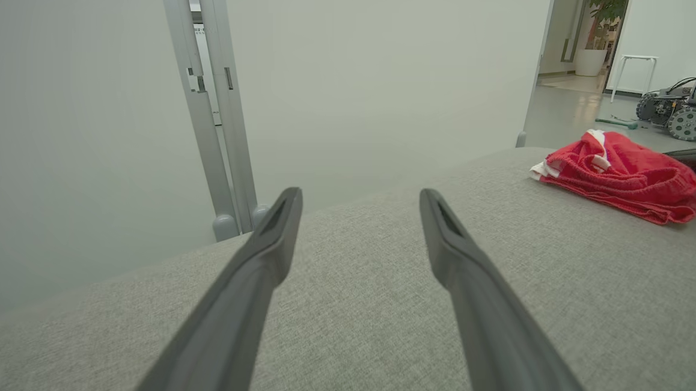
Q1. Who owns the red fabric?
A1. The photo can't tell me who owns the red fabric.

Q2. Let me know the depth of the point at (166,108).
A2. Approximately 43.6 cm.

Q3. what is the distance from camera to the point at (187,301) minus the distance to the point at (268,236)
A3. Approximately 12.2 cm.

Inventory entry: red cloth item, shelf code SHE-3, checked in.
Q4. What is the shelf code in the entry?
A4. Shelf code SHE-3

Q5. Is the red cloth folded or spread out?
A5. The red cloth is folded into a loose pile.

Q6. camera to the garment seen at (622,173) distance pls
A6. Approximately 29.5 cm.

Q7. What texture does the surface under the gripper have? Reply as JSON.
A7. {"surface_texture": "speckled woven fabric"}

